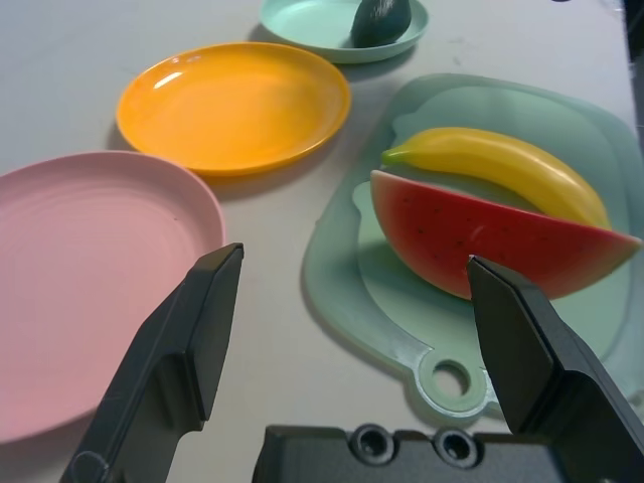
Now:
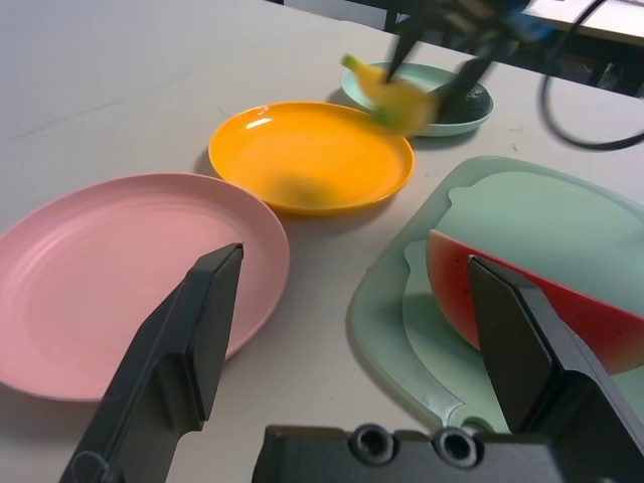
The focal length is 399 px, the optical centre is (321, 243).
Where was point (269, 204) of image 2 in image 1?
[196, 171]
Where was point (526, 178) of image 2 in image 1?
[471, 93]
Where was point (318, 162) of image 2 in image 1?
[246, 112]
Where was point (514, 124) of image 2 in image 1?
[452, 35]
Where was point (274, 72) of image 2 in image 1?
[182, 16]
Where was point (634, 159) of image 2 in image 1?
[577, 54]
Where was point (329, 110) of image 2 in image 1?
[251, 50]
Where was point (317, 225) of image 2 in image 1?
[255, 185]
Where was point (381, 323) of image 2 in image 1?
[338, 280]
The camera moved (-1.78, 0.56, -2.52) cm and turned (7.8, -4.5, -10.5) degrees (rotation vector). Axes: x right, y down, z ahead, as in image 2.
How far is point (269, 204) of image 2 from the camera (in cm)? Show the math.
Same point in image 1: (196, 171)
Lens distortion: small
Without the rotation = (196, 171) rotated by (-7.8, 4.5, 10.5) degrees = (241, 209)
Parallax in x = 241 - 269 = -28 px
Pixels from centre = 241 - 321 = -80 px
Depth = (focal length * move right - pixels from centre * move ahead) / parallax = (399 * (-1.78) - (-80) * (-2.52)) / (-28) = (-710.22 - 201.6) / (-28) = -911.82 / (-28) = 32.6 cm
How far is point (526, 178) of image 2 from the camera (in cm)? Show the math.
Same point in image 1: (471, 93)
Lens distortion: small
Without the rotation = (471, 93) rotated by (-7.8, 4.5, 10.5) degrees = (522, 180)
Parallax in x = 522 - 526 = -4 px, too small to triangulate
Depth ≈ 41.4 cm
